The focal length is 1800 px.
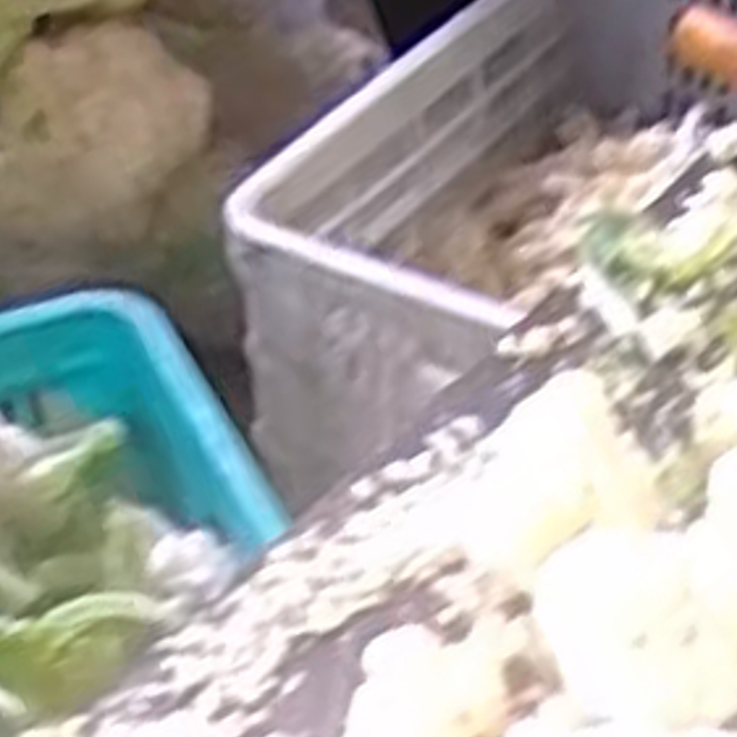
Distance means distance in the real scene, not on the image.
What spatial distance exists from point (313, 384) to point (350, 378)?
0.029 metres

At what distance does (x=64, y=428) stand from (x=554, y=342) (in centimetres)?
34.9

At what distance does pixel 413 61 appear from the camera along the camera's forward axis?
1.193 metres

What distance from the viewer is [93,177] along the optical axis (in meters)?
1.313

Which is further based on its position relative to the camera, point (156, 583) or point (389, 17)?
point (389, 17)

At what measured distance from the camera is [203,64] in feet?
4.426

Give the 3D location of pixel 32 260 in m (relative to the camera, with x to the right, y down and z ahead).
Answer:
(-0.254, -0.082, 1.382)

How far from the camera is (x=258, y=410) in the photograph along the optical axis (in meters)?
1.135

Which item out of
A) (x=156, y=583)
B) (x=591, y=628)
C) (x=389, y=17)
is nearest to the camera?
(x=591, y=628)

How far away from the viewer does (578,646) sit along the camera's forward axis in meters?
0.594

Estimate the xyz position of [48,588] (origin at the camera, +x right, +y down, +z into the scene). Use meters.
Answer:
(-0.166, 0.114, 0.954)

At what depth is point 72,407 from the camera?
1.025m

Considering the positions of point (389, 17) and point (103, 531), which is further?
point (389, 17)

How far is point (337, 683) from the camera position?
0.640 m

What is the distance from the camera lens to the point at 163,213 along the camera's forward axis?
52.78 inches

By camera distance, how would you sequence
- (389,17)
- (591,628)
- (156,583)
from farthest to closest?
(389,17) > (156,583) > (591,628)

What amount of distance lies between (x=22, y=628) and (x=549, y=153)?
0.633 meters

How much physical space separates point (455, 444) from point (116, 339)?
0.323 m

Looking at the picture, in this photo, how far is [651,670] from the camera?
1.915 feet

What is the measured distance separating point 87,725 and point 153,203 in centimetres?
74.4

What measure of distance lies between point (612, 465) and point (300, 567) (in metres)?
0.128

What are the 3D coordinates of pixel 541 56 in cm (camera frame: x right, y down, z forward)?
(12.7, -23.0, 130.9)
